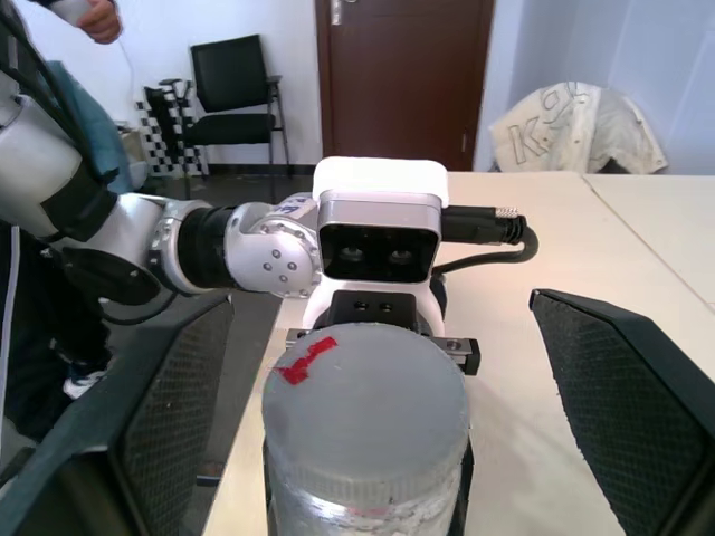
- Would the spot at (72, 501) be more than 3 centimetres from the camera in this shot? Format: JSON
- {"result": true}
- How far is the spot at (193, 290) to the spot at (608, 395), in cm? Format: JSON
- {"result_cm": 29}
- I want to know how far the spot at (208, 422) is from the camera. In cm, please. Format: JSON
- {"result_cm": 8}
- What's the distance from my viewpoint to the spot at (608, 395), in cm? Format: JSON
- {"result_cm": 7}
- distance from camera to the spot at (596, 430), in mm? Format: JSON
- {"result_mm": 78}
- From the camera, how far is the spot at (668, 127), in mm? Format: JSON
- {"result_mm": 1011}
